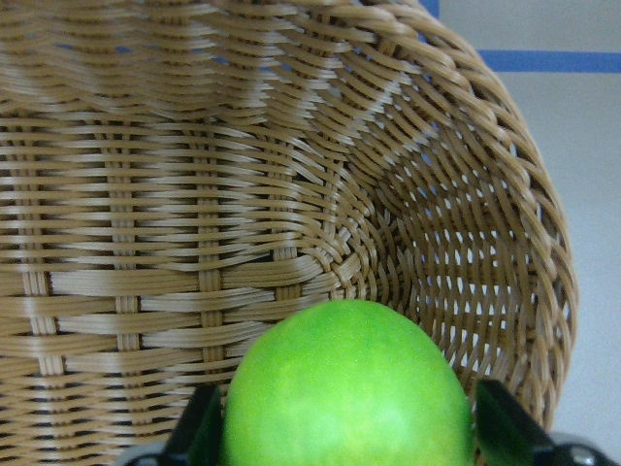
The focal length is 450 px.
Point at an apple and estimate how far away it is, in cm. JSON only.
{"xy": [343, 385], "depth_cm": 13.5}
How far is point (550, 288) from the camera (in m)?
0.17
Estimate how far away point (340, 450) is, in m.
0.13
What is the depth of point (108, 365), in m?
0.19
